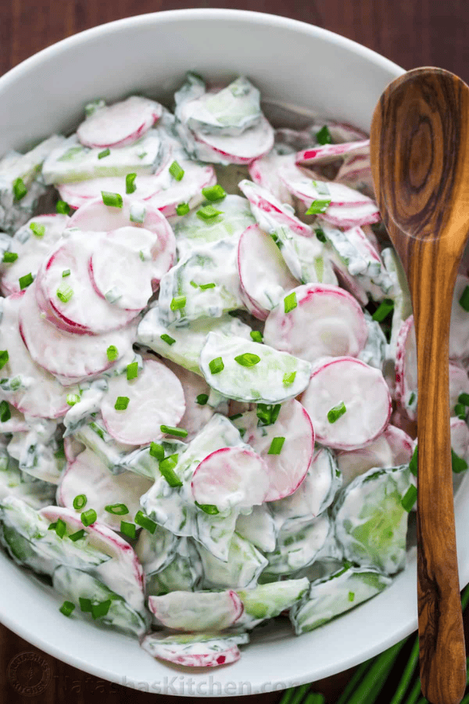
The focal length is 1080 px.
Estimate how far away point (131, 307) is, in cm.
33.0
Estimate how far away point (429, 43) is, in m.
0.402
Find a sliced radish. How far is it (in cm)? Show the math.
Location: (70, 346)
Edges: (20, 328), (130, 361)
Apparent span = √((130 - 20)² + (361 - 328)²) = 115 px
Physical span ≈ 3.5 cm
Depth = focal length · physical span / apparent span = 1080 · 3.5 / 115 = 32.9 cm
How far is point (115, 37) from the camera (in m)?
0.347
